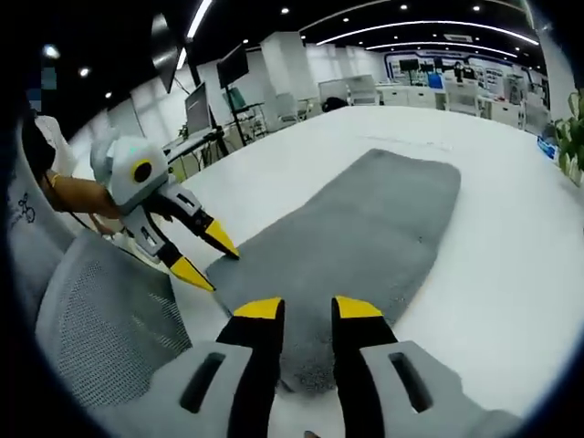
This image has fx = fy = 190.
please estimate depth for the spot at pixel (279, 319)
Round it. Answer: 9 centimeters
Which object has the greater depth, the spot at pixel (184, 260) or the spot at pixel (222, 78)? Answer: the spot at pixel (222, 78)
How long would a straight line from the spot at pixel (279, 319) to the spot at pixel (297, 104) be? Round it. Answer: 408 centimeters
